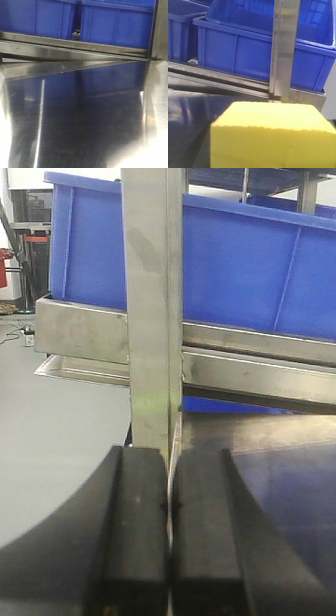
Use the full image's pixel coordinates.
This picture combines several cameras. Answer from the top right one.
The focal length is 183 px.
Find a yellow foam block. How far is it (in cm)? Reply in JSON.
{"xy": [274, 147], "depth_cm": 7.4}
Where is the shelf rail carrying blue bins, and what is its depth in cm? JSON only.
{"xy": [258, 52], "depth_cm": 58.0}
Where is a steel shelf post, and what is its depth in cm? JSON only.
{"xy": [283, 47], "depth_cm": 49.5}
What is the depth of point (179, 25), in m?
0.561
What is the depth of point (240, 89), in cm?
57.9
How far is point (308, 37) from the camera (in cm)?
82.4
